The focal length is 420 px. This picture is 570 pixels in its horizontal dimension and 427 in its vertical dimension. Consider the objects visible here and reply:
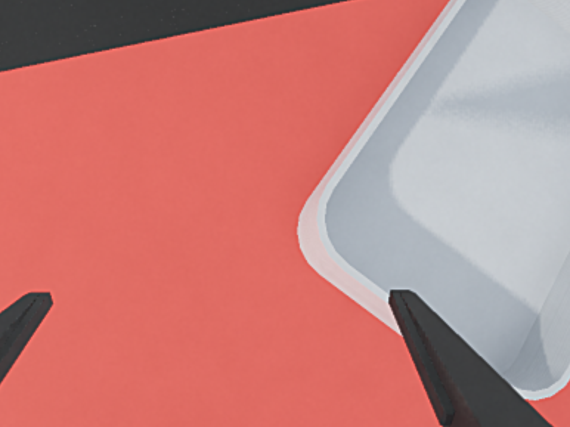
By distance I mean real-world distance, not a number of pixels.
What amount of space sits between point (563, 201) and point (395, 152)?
124 mm

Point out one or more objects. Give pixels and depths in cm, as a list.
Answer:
- tray (498, 167): 29.4 cm

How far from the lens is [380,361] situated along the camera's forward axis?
0.25 metres

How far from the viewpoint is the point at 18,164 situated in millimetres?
229

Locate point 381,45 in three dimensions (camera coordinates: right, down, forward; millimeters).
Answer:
(66, -116, 297)

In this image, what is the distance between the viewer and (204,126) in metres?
0.26

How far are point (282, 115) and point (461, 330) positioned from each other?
172mm

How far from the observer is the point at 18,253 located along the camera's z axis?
22.0cm

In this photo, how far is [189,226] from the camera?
0.798 feet

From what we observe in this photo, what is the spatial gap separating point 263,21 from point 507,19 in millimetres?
182

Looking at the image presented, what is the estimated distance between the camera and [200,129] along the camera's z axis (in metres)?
0.26

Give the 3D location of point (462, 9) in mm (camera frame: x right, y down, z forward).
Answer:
(127, -147, 314)

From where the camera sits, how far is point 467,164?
0.950ft

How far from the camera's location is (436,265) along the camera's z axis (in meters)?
0.27

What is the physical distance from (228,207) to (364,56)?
0.14 m
